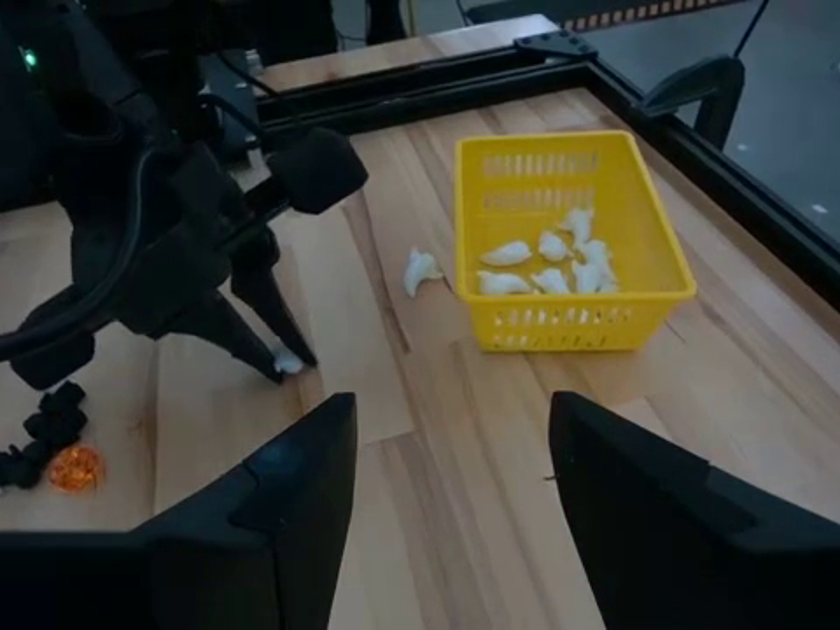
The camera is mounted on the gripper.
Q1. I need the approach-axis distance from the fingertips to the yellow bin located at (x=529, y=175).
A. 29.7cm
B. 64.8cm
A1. A.

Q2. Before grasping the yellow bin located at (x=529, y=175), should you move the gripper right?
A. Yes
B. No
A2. A.

